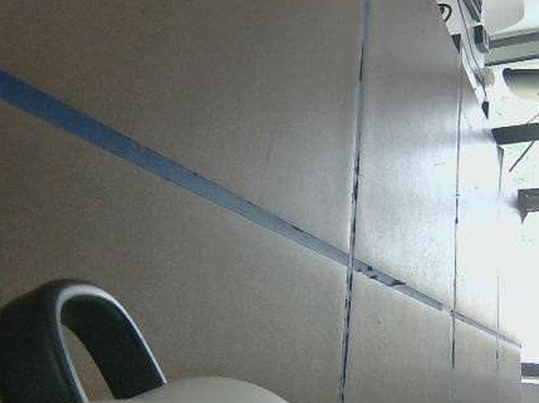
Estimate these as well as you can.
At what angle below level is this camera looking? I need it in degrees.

30

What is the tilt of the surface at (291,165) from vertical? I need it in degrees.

90

